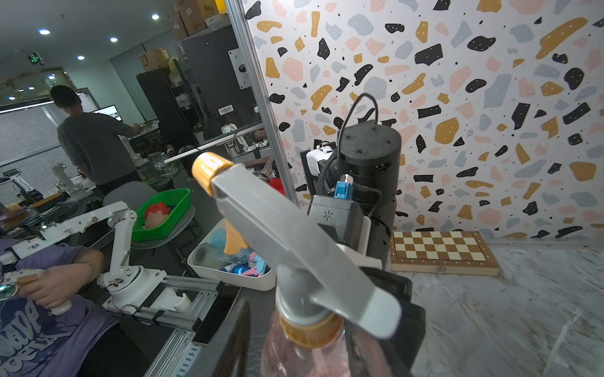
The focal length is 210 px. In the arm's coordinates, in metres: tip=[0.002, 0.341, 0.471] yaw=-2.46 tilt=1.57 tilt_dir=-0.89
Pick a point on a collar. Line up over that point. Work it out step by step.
Collar: at (310, 330)
Where the gripper would land: (299, 307)
Offset right in the picture ≈ 0.006 m
Offset up in the picture ≈ -0.012 m
Picture right, in the arm's axes = (cos(yaw), sin(yaw)) = (cos(-2.46), sin(-2.46)) = (-0.777, -0.630)
Picture up, in the arm's axes = (-sin(yaw), cos(yaw)) = (0.630, -0.777)
Move = offset right × picture right + offset up × picture up = 0.006 × (-0.777, -0.630) + (-0.012) × (0.630, -0.777) = (-0.012, 0.006) m
New position = tip + move = (0.002, 0.341) + (-0.012, 0.006) = (-0.010, 0.347) m
Distance to move = √((-0.012)² + 0.006²) = 0.013 m
Lined up before the move (within 0.02 m)? 0.013 < 0.02, so yes
